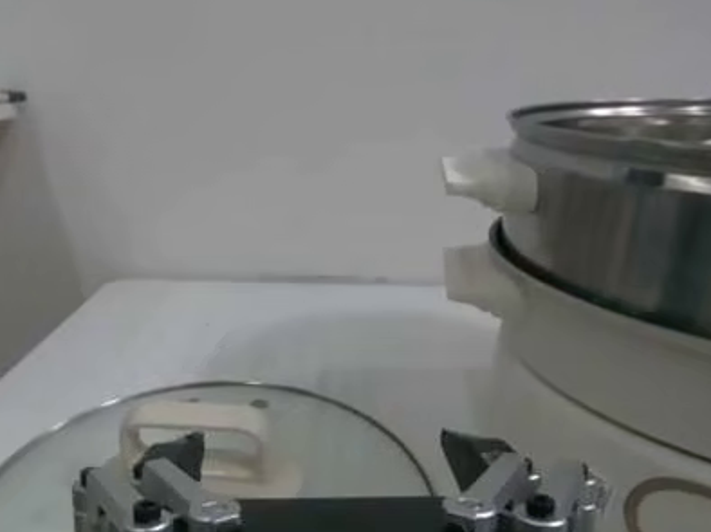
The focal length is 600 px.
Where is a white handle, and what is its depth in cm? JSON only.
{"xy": [488, 175], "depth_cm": 30.5}
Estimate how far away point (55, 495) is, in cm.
37.1
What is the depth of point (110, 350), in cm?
55.4
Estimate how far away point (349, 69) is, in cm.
62.6
